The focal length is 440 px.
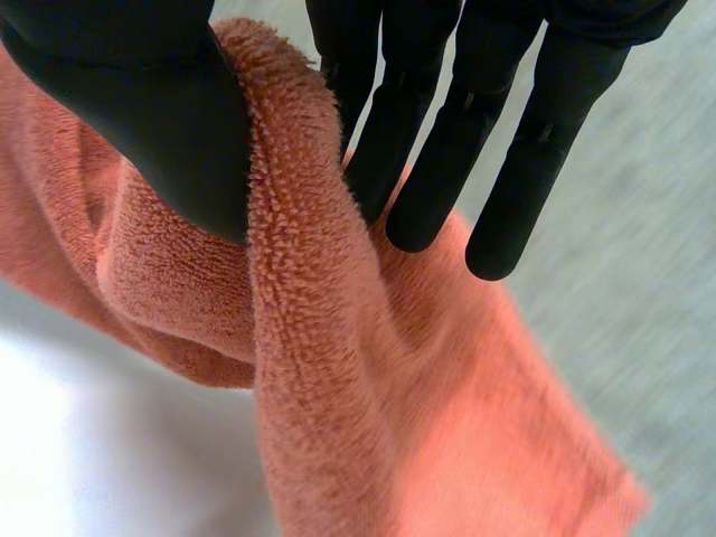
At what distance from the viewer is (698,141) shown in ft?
1.63

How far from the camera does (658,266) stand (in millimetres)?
505

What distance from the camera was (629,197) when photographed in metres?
0.52

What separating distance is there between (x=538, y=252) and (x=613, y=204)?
4.00 inches

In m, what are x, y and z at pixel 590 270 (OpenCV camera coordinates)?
(0.287, 0.006, 0.532)

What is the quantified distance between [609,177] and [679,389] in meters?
0.26

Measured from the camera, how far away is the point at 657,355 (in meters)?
0.50

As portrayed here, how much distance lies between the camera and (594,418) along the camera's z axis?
51.7cm

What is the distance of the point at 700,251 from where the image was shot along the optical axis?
0.49 m

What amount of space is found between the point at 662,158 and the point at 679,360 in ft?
0.76

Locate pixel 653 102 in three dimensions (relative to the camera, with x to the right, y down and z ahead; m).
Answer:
(0.353, -0.191, 0.514)

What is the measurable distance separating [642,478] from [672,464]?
0.04m

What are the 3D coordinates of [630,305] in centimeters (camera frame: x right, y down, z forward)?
(32.5, 4.8, 51.4)

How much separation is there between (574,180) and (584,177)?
12 millimetres

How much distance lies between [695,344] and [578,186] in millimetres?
219

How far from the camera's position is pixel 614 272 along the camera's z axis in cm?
52.2

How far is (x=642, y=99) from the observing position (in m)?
0.52

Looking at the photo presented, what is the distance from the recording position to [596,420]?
1.695ft
